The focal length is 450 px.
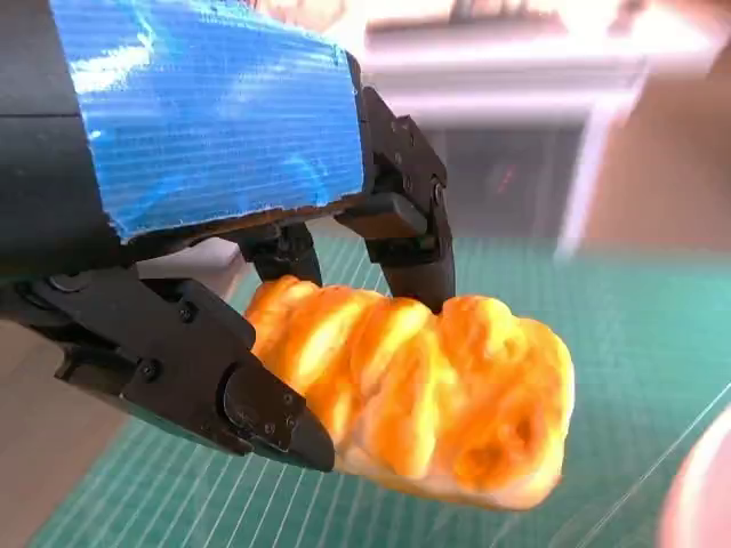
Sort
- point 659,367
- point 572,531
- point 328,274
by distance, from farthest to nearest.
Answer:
point 328,274, point 659,367, point 572,531

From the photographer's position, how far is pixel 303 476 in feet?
0.716

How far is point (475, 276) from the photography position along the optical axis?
13.85 inches

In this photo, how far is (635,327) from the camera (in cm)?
29.4

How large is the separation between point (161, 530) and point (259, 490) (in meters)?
0.045

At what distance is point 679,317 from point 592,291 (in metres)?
0.056

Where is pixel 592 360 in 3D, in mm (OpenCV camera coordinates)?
(140, 51, 273)

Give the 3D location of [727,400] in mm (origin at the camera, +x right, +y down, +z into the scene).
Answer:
(198, 67, 242)

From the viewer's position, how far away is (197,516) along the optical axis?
0.670 ft

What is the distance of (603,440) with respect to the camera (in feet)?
0.746

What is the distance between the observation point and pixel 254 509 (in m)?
0.206

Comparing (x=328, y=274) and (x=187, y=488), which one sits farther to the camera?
(x=328, y=274)

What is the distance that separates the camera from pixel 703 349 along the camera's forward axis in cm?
27.5

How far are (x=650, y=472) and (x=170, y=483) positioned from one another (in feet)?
0.760

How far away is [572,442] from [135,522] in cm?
21.5

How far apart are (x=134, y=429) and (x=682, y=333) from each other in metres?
0.339

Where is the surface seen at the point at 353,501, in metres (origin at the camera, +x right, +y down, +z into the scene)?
(-0.005, 0.104, 0.207)

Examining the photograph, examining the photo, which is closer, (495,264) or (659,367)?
(659,367)

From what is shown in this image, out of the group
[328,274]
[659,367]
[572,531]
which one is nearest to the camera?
[572,531]

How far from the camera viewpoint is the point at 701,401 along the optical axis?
243mm

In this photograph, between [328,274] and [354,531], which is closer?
[354,531]

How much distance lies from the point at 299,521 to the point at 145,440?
0.327 ft

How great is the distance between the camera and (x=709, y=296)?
1.035 feet
